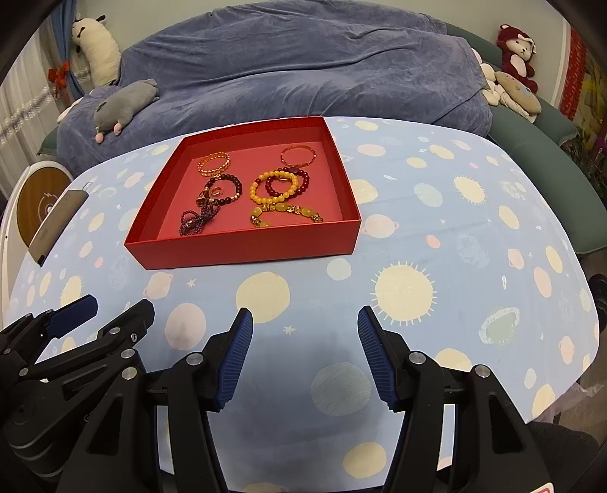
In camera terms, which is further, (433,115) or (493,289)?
(433,115)

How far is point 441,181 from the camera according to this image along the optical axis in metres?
0.307

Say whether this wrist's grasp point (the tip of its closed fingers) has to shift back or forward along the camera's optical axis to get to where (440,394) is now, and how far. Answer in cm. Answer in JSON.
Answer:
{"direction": "back", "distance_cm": 7.3}

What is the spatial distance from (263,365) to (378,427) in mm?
109

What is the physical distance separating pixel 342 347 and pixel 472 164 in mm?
414

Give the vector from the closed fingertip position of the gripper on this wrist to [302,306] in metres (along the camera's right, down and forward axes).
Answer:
(-0.004, 0.010, 0.081)

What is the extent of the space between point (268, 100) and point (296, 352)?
2.841ft

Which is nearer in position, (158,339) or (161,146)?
(158,339)

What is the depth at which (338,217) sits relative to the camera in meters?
0.263

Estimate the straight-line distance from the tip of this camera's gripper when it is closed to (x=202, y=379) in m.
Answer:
0.071

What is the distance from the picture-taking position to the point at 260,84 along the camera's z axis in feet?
2.510

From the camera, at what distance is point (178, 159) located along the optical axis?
31.4 centimetres

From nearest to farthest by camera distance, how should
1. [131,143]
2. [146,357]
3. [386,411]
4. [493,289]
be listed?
[386,411], [146,357], [493,289], [131,143]

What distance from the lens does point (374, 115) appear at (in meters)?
0.774

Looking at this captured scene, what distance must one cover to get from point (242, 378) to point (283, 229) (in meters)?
0.131

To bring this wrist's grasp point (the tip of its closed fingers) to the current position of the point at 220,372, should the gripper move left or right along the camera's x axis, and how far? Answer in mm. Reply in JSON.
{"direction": "left", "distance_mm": 31}

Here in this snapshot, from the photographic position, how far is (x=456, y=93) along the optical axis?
727 mm

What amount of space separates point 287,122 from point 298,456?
42.3 centimetres

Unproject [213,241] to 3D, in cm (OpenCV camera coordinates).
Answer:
(-8.2, -1.3, 20.0)

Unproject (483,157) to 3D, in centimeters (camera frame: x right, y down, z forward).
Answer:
(38.1, -21.0, 36.2)

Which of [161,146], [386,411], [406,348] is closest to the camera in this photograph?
[406,348]

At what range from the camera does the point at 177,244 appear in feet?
0.652

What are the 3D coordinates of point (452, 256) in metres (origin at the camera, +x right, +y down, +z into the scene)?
(0.168, 0.001, 0.231)

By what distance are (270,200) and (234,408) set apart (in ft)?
0.735

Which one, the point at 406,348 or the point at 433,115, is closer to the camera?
the point at 406,348

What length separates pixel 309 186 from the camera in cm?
29.8

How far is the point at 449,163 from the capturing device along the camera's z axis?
33.8 centimetres
